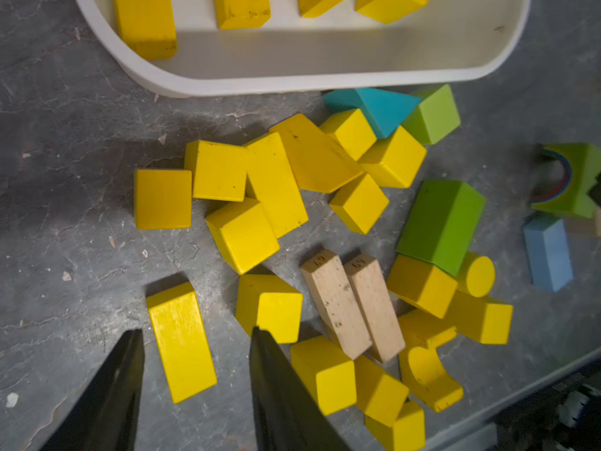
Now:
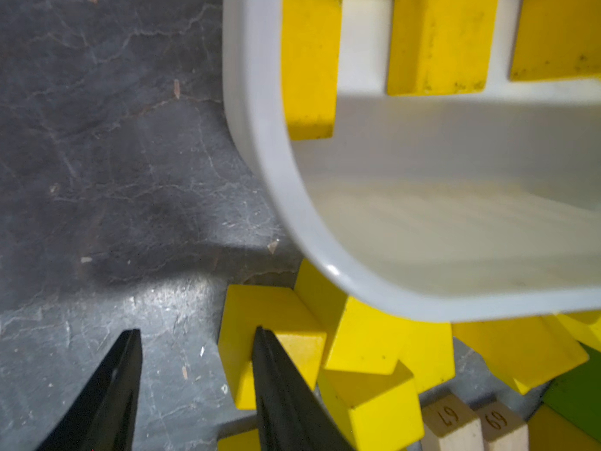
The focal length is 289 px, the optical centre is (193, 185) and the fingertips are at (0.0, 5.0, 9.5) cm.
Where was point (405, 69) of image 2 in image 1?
[221, 8]
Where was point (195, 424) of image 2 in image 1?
[126, 284]
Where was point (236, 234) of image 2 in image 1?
[134, 131]
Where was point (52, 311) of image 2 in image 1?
[4, 196]
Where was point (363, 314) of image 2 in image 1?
[212, 152]
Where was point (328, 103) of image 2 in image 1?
[169, 29]
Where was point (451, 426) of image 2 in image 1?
[319, 264]
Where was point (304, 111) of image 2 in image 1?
[153, 33]
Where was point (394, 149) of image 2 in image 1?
[231, 63]
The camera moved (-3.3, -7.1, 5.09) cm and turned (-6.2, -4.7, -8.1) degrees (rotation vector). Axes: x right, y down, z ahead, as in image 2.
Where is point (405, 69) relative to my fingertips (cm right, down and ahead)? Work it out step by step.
Same point in image 1: (221, 8)
Lens distortion: small
Without the rotation = (221, 8) rotated by (6.2, 4.7, 8.1) degrees = (278, -33)
Parallax in x = 278 − 405 = -127 px
Pixels from centre = 278 − 193 = 85 px
Depth = (focal length × move right − pixels from centre × move ahead) / parallax = (289 × (-3.3) − 85 × 5.09) / (-127) = (-953.7 − 432.65) / (-127) = -1386.35 / (-127) = 10.9 cm
Right of the camera ≈ 8.0 cm
Down from the camera ≈ -4.1 cm
Offset = (right, down, depth) − fingertips = (8.0, -4.1, 10.9) − (0.0, 5.0, 9.5) = (8.0, -9.1, 1.4) cm
If I closed now, would that point be between the fingertips? no
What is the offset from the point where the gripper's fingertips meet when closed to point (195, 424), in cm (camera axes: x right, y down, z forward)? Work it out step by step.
Same point in image 1: (126, 284)
Lens distortion: small
Without the rotation = (126, 284) rotated by (6.2, 4.7, 8.1) degrees = (142, 241)
Parallax in y = 241 − 424 = -183 px
Pixels from centre = 241 − 185 = 56 px
Depth = (focal length × move down − pixels from centre × move ahead) / parallax = (289 × (-7.1) − 56 × 5.09) / (-183) = (-2051.9 − 285.04) / (-183) = -2336.94 / (-183) = 12.8 cm
Right of the camera ≈ 0.1 cm
Down from the camera ≈ 9.9 cm
Offset = (right, down, depth) − fingertips = (0.1, 9.9, 12.8) − (0.0, 5.0, 9.5) = (0.1, 4.9, 3.3) cm
If I closed now, would that point be between the fingertips? no
